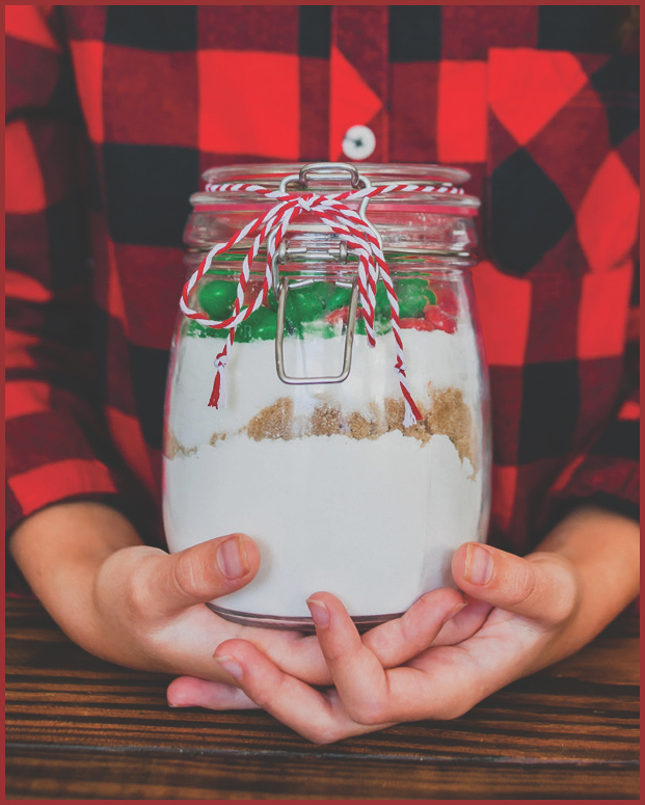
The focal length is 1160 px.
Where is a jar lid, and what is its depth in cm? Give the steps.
Location: (331, 178)
Edges: (190, 198), (477, 209)
Size in the image = sqrt((477 - 190)^2 + (209 - 198)^2) = 287 px
Actual size ≈ 10.4 cm
Depth = focal length * actual size / size in the image = 1160 * 10.4 / 287 = 42.0 cm
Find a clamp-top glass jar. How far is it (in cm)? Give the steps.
Location: (325, 392)
Edges: (308, 628), (333, 163)
Size in the image = sqrt((333 - 308)^2 + (628 - 163)^2) = 466 px
Actual size ≈ 16.2 cm
Depth = focal length * actual size / size in the image = 1160 * 16.2 / 466 = 40.3 cm
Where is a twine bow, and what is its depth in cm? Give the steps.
Location: (275, 235)
Edges: (182, 293), (462, 191)
Size in the image = sqrt((462 - 182)^2 + (293 - 191)^2) = 298 px
Actual size ≈ 10.1 cm
Depth = focal length * actual size / size in the image = 1160 * 10.1 / 298 = 39.3 cm
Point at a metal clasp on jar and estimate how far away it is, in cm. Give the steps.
Location: (300, 283)
Edges: (304, 384), (327, 162)
Size in the image = sqrt((327 - 304)^2 + (384 - 162)^2) = 223 px
Actual size ≈ 7.6 cm
Depth = focal length * actual size / size in the image = 1160 * 7.6 / 223 = 39.5 cm
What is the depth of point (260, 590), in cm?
41.3
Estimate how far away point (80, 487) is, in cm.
55.8
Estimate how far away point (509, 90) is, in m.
0.543
